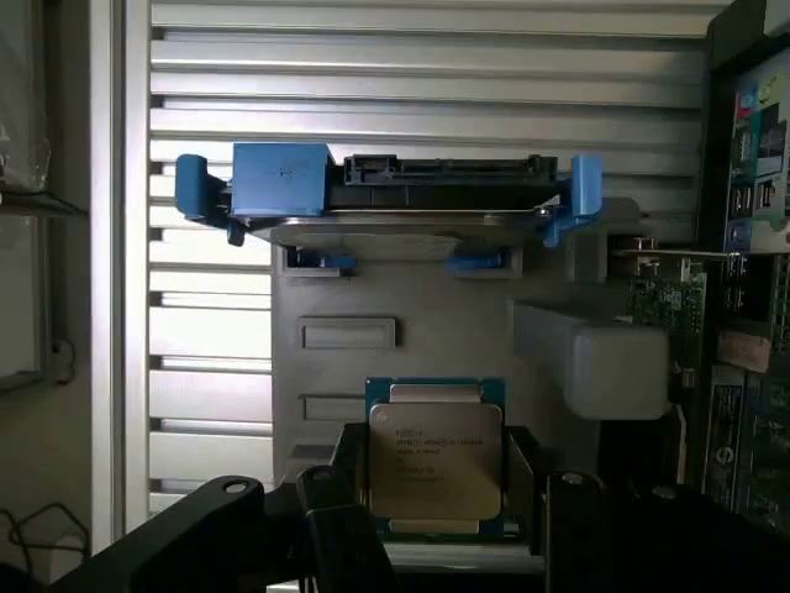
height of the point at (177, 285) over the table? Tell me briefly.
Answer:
Its height is 0.0 cm.
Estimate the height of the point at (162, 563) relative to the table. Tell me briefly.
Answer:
Its height is 22.3 cm.
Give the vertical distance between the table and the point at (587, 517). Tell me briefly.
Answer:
Its height is 20.9 cm.
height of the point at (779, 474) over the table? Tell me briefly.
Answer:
It's 4.4 cm up.
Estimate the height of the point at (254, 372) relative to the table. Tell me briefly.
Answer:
It's 0.0 cm up.
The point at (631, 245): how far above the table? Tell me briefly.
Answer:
Its height is 5.2 cm.
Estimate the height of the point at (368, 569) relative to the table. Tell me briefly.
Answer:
Its height is 22.7 cm.
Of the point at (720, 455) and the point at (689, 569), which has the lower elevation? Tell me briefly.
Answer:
The point at (720, 455) is lower.
